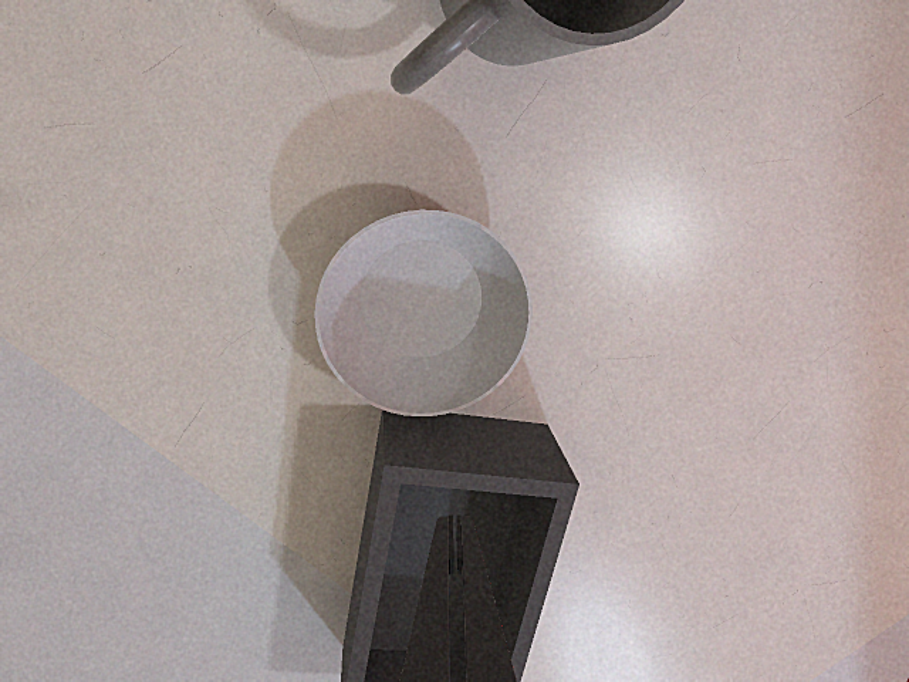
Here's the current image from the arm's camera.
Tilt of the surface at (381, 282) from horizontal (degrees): 0 deg
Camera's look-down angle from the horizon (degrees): 68 deg
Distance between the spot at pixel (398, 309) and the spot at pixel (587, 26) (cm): 14.8 cm
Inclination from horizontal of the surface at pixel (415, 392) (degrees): 60 deg
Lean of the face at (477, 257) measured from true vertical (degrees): 41 deg
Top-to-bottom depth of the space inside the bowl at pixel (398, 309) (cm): 2.8 cm
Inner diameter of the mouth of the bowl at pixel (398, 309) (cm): 9.5 cm
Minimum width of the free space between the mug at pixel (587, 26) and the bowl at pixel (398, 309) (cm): 4.8 cm
